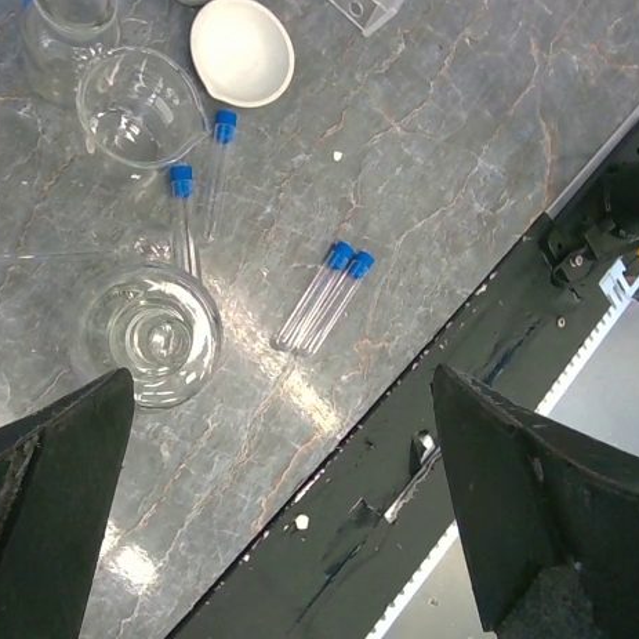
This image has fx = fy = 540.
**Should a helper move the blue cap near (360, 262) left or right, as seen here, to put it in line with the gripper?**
left

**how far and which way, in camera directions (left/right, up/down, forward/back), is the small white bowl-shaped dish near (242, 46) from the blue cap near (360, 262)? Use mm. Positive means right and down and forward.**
[-78, -129, -41]

